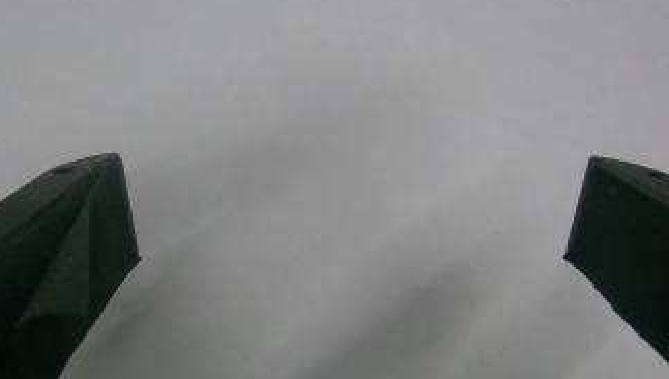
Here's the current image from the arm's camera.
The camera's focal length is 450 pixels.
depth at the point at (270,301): 11 cm
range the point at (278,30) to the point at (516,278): 10 cm
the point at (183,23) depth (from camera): 14 cm
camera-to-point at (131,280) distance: 10 cm
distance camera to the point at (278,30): 14 cm
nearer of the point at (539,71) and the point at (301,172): the point at (301,172)
